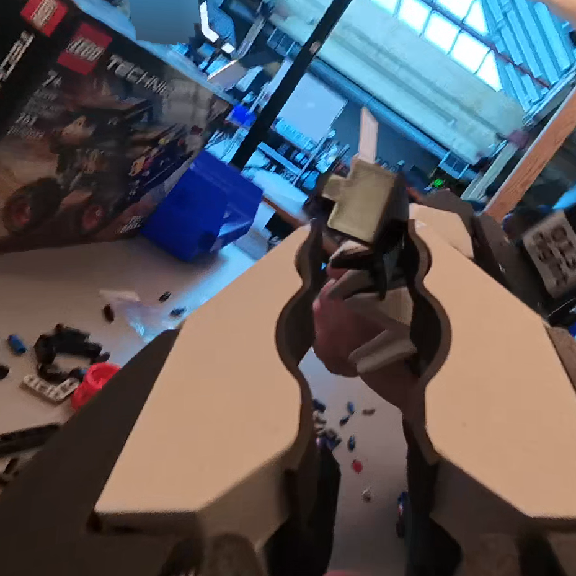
Query: In this image, which is closer: the lego box near (8, 129) or the blue bin near (208, 212)? Answer in JSON.
Result: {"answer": "lego box"}
Query: Say how far the lego box near (8, 129) is from the blue bin near (208, 212). Use millimeters. Answer in JSON.
Result: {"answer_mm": 276}
Query: depth of the point at (90, 465)
Use millimeters. Answer in JSON.
Result: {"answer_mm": 75}
Query: What's the depth to the point at (119, 247), in millimeters? Answer in JSON.
Result: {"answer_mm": 556}
Query: What's the camera-distance offset of the point at (98, 240) beyond the point at (126, 433), in millimeters? Answer in JSON.
Result: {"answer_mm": 450}
